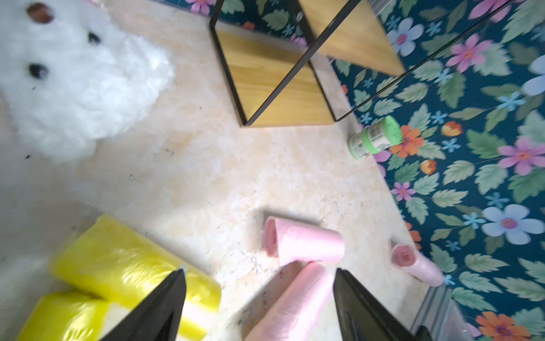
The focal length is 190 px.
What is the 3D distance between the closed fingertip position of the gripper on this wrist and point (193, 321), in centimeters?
12.7

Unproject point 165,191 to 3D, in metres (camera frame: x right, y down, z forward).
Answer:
(-0.123, 0.023, 0.239)

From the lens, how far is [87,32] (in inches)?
6.14

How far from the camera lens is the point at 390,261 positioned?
454 mm

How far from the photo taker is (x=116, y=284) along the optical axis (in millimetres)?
153

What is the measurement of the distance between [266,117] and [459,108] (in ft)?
1.69

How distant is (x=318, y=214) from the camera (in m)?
0.37

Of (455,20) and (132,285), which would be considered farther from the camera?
(455,20)

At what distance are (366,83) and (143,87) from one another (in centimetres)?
67.7

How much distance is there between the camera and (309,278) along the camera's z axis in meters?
0.27

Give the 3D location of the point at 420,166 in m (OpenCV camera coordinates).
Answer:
(0.470, -0.014, 0.568)

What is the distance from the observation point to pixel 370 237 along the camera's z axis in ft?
1.45

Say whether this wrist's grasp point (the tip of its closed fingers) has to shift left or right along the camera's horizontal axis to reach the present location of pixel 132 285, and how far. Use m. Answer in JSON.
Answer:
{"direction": "left", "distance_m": 0.108}

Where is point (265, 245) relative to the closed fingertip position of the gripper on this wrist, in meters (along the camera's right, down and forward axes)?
(0.003, 0.053, 0.191)

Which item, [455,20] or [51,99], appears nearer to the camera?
[51,99]

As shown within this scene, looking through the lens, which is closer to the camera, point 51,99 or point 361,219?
point 51,99

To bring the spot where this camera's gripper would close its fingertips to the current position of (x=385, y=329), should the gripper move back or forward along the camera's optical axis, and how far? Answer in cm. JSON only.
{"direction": "back", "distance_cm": 3.3}

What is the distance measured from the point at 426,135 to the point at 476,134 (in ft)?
0.32

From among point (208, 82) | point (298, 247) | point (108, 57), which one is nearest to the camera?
point (108, 57)

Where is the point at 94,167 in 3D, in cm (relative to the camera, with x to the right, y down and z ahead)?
(-18.6, -0.5, 20.9)

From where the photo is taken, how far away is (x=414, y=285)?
47.5cm

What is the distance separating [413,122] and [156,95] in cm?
66.7

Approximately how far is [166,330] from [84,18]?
22.3cm

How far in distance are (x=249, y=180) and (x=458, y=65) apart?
59.8 centimetres

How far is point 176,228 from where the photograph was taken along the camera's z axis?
0.761ft

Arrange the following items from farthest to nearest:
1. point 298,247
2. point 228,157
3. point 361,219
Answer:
1. point 361,219
2. point 228,157
3. point 298,247

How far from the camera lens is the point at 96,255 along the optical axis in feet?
0.49
